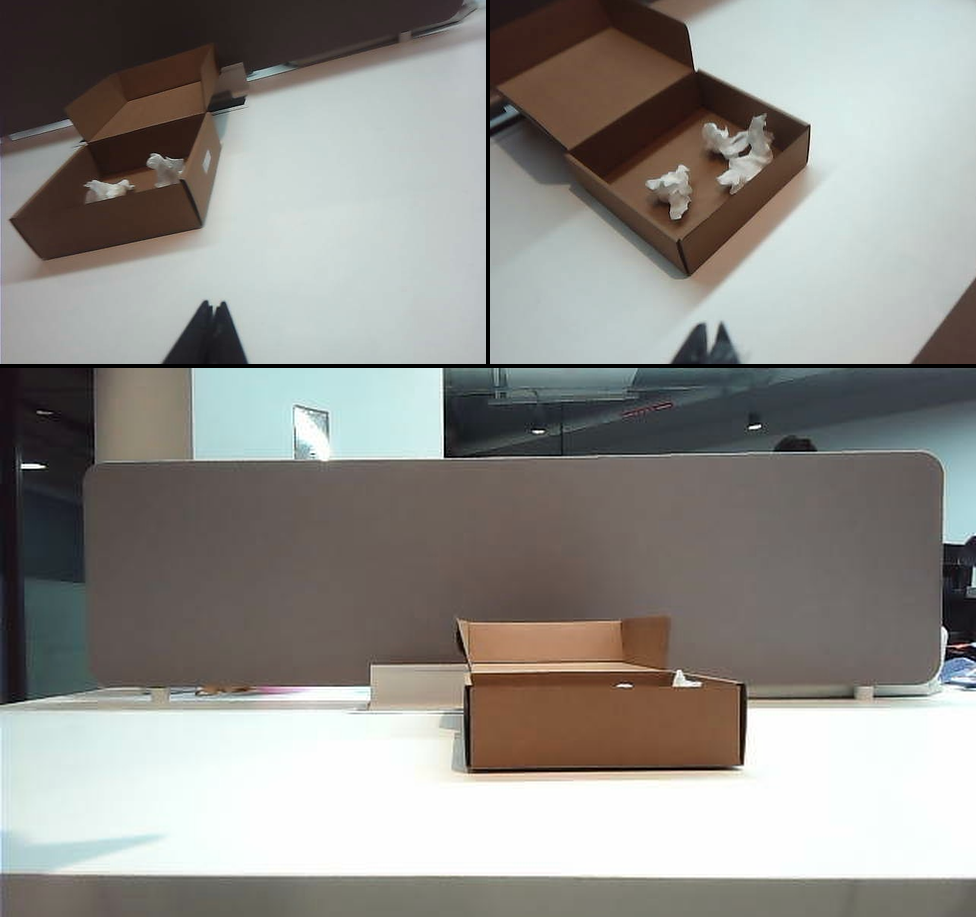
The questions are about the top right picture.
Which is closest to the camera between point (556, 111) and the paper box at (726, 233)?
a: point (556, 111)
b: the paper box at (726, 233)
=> b
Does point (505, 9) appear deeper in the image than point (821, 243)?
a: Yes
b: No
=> a
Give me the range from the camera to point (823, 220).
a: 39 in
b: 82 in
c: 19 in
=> c
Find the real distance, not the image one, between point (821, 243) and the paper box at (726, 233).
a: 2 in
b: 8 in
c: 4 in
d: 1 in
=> c
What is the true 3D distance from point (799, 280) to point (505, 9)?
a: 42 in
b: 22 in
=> b
